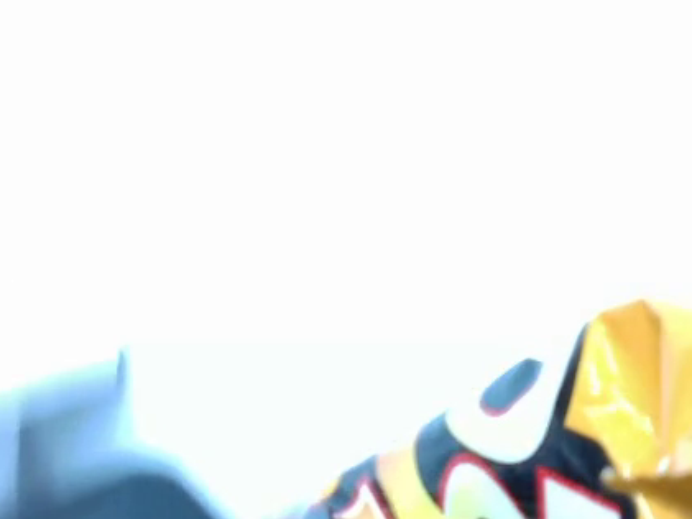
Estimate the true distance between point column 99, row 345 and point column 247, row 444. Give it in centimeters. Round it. 16 cm
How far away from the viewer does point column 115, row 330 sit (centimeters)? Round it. 76 cm
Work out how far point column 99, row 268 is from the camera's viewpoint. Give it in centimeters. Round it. 75 cm
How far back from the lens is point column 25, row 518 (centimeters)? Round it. 64 cm
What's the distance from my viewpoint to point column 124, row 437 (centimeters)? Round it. 78 cm
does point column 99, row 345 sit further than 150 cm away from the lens no
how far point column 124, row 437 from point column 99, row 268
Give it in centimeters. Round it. 14 cm
